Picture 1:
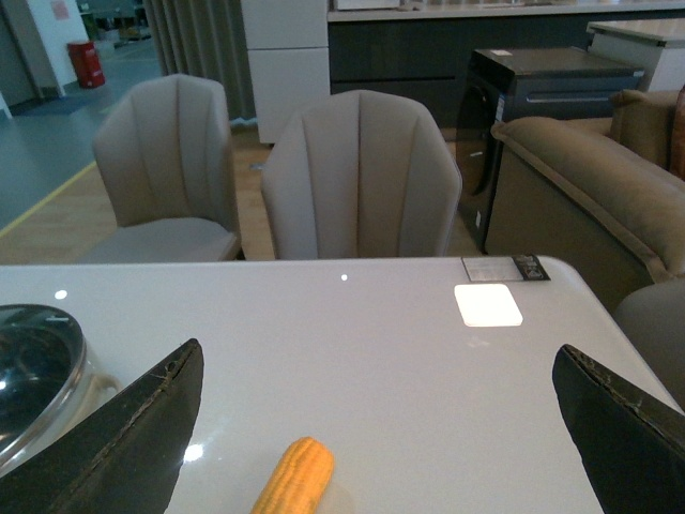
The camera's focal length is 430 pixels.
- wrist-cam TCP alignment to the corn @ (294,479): 0.050 m to the left / 0.281 m down.
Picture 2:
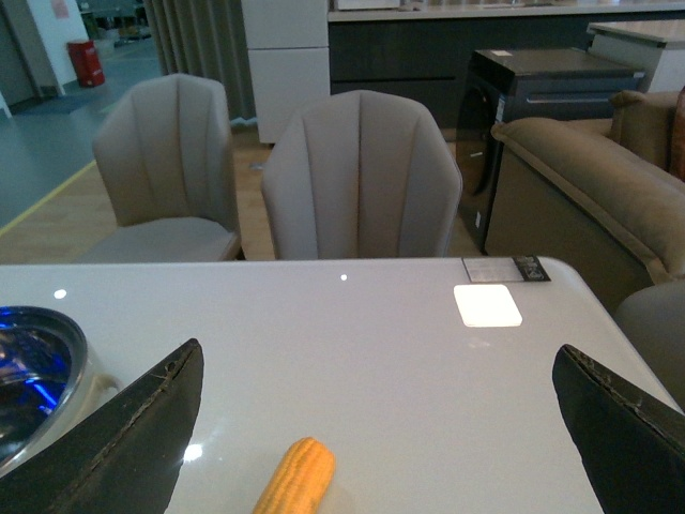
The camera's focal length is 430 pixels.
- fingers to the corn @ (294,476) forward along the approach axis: 0.152 m.
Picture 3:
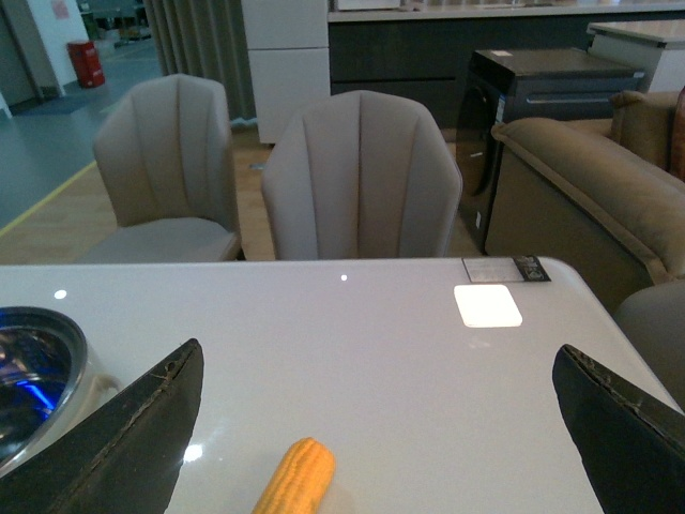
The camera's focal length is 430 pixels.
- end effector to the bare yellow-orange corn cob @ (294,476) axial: 0.153 m.
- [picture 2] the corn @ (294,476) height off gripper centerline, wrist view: 0.280 m down.
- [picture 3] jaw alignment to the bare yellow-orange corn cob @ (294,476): 0.051 m to the left / 0.280 m down.
